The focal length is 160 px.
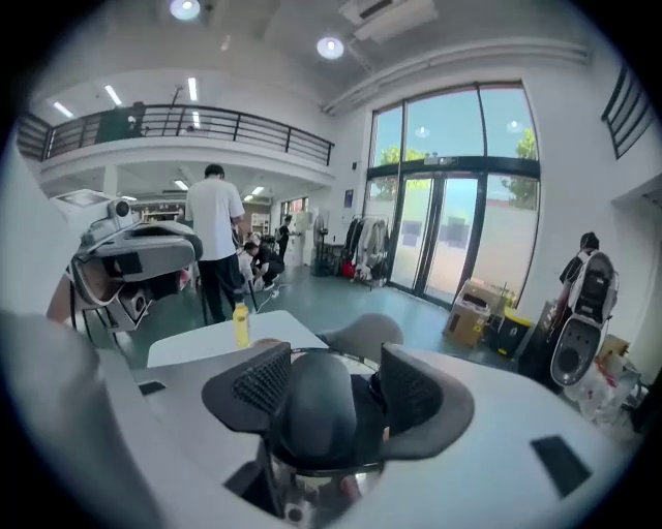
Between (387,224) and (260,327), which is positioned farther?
(387,224)

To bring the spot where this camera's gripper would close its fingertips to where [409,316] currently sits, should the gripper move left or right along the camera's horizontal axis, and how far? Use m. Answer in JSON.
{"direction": "right", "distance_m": 1.447}

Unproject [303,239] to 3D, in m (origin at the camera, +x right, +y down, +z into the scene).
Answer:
(-1.185, -1.183, 6.058)

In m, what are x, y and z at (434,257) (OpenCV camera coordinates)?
(2.351, -0.264, 3.262)

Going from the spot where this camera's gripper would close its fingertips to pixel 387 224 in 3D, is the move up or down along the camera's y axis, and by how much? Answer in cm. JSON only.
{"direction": "up", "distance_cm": 117.7}

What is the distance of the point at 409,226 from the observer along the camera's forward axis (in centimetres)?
369.7

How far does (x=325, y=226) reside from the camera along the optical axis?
572.2 centimetres

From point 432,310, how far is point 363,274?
6.506 feet

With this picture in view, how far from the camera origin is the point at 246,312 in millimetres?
545

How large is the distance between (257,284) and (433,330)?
3.368 meters

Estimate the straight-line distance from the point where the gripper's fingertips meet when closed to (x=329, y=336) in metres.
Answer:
0.869

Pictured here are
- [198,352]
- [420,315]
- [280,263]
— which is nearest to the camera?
[198,352]

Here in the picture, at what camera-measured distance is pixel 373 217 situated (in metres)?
3.969

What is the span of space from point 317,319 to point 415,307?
2.163 metres

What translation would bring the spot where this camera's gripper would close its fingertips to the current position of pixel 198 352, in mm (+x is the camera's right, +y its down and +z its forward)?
(-525, 276, 349)

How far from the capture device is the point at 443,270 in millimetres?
3128

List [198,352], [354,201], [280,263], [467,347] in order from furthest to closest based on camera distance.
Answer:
[354,201] > [280,263] > [467,347] > [198,352]

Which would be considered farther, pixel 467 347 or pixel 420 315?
pixel 420 315

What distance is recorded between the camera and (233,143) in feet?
9.505

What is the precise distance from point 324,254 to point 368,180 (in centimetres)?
283.6

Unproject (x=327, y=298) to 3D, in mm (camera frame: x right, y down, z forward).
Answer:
(-130, 611, 3246)

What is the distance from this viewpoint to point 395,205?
3825 mm

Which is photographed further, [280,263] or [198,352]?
[280,263]

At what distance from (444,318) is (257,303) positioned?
3599 mm

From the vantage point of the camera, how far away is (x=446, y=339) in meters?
2.064

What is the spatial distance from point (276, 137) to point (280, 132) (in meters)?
0.241

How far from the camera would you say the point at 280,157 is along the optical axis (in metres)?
3.783
